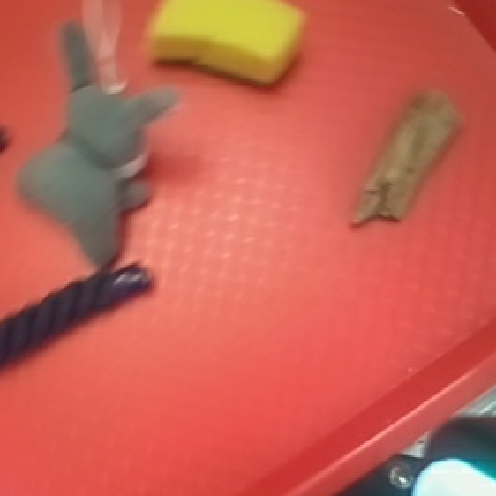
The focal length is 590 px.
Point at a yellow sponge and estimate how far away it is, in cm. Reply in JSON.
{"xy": [219, 20], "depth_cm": 23.4}
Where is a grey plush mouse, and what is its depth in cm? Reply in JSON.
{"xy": [85, 182], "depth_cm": 22.9}
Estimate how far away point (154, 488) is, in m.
0.248
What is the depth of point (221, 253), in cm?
25.4
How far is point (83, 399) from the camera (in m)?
0.254
